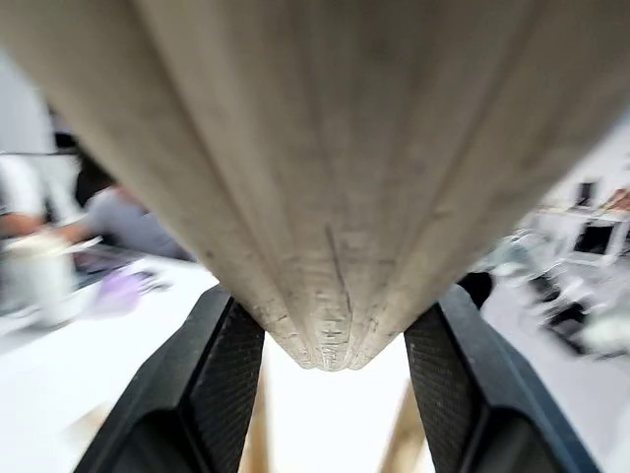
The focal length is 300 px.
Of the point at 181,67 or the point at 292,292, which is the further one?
the point at 292,292

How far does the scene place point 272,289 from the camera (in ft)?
0.203

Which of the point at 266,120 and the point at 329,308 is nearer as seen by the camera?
the point at 266,120

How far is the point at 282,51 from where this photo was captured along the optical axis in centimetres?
2.9

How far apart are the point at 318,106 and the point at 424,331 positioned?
0.189ft

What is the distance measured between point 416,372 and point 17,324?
0.875 m

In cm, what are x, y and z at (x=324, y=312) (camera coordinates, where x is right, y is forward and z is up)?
(0.0, 6.8, -1.3)

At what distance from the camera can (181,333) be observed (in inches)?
2.46

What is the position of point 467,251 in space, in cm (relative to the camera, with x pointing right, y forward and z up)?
(2.5, 5.2, 0.0)

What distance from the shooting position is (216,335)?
0.062 meters

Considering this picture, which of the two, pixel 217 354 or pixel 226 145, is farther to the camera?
pixel 217 354

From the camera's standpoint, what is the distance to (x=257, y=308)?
0.071m

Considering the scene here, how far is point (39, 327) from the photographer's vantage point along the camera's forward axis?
2.048ft

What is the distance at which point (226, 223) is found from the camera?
4.7 centimetres

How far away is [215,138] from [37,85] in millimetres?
19

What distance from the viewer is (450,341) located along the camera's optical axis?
0.060 m

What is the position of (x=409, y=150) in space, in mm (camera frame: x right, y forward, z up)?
(11, 36, 13)

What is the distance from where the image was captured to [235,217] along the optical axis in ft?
0.151

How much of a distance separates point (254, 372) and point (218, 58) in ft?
0.241

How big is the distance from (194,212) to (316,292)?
2.8cm
